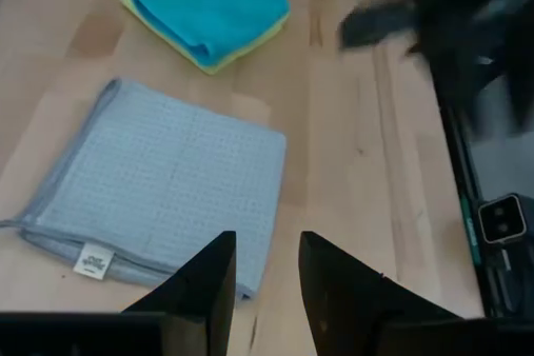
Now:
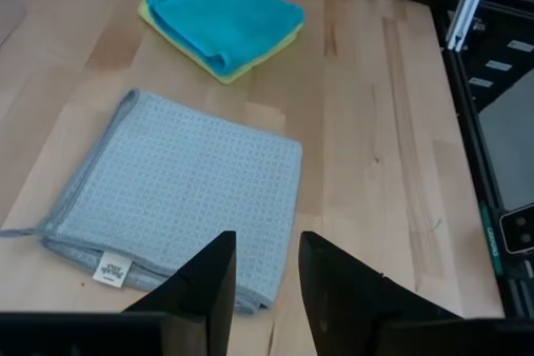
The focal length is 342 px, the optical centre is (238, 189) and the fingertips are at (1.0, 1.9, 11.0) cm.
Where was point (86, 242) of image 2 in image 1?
[67, 234]
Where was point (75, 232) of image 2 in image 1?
[55, 223]
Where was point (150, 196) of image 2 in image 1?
[132, 187]
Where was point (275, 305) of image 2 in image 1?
[258, 296]
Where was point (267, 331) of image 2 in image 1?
[249, 322]
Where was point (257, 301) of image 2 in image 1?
[240, 291]
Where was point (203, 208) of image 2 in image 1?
[186, 198]
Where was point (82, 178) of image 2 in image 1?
[62, 169]
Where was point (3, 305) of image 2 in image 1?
out of view
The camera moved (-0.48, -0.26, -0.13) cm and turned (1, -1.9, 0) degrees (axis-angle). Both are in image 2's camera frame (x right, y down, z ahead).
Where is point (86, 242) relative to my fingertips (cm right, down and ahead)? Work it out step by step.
Same point in image 1: (67, 234)
Lens distortion: small
With the camera's turn undone = (67, 234) rotated by (-1, 1.9, 0) degrees = (81, 239)
Shift in x = 81 - 86 = -5 px, too small to triangulate
Depth ~ 28.3 cm
Right of the camera = (x - centre x) * depth / focal length = (86 - 238) * 28.3 / 342 = -12.6 cm
Down from the camera = (y - centre y) * depth / focal length = (242 - 189) * 28.3 / 342 = 4.4 cm
From the fingertips = (right, down, depth) - fingertips = (-12.6, 4.4, 28.3) - (1.0, 1.9, 11.0) = (-13.6, 2.5, 17.3) cm
Between the fingers? no
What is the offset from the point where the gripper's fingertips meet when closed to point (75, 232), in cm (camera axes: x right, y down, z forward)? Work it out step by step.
Same point in image 1: (55, 223)
Lens distortion: small
With the camera's turn undone = (55, 223) rotated by (-1, 1.9, 0) degrees = (69, 228)
Shift in x = 69 - 75 = -6 px, too small to triangulate
Depth ~ 28.9 cm
Right of the camera = (x - centre x) * depth / focal length = (75 - 238) * 28.9 / 342 = -13.8 cm
Down from the camera = (y - centre y) * depth / focal length = (232 - 189) * 28.9 / 342 = 3.6 cm
From the fingertips = (right, down, depth) - fingertips = (-13.8, 3.6, 28.9) - (1.0, 1.9, 11.0) = (-14.8, 1.7, 17.9) cm
Between the fingers? no
